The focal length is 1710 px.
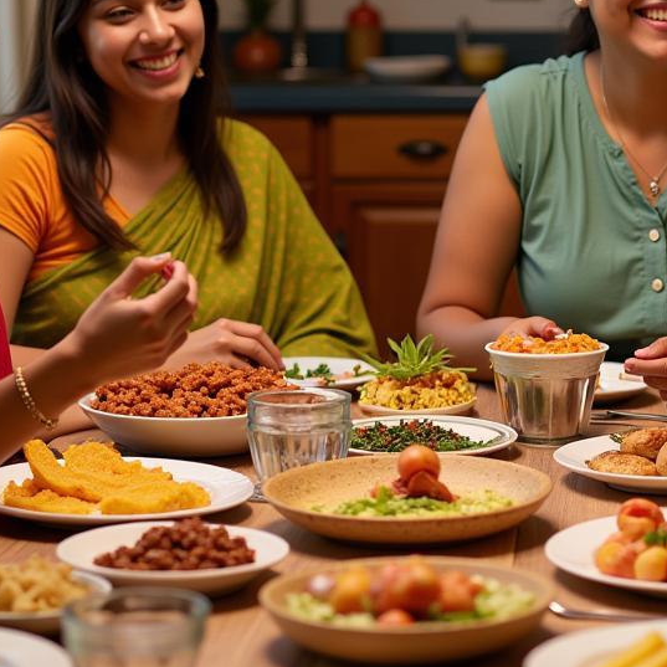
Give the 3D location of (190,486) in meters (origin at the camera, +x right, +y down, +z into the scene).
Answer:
(-0.13, 0.14, 1.59)

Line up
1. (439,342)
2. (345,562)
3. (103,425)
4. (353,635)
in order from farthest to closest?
(439,342), (103,425), (345,562), (353,635)

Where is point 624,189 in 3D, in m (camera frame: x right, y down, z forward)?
(0.42, -0.21, 2.45)

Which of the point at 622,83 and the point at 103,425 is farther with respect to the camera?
the point at 622,83

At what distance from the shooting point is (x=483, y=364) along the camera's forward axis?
2.31 m

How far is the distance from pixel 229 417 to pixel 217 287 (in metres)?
0.76

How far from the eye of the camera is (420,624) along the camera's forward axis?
46.2 inches

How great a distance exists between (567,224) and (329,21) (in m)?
2.69

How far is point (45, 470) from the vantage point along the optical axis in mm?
1620

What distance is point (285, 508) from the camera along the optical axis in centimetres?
146

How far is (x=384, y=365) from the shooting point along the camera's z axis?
2.06 metres

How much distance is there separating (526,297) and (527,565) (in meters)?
1.11

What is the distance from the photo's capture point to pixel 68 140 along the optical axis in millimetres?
2521

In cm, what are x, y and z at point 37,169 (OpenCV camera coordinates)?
(-43, -24, 247)

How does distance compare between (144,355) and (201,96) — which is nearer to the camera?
(144,355)

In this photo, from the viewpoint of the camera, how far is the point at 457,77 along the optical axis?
481cm

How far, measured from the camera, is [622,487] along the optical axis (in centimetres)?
166

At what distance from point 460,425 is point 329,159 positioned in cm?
251

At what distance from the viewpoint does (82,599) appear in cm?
120

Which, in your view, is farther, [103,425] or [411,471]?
[103,425]

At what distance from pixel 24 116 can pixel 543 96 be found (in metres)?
0.78

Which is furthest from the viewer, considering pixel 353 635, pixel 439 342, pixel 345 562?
pixel 439 342

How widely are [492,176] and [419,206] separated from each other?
1793 millimetres
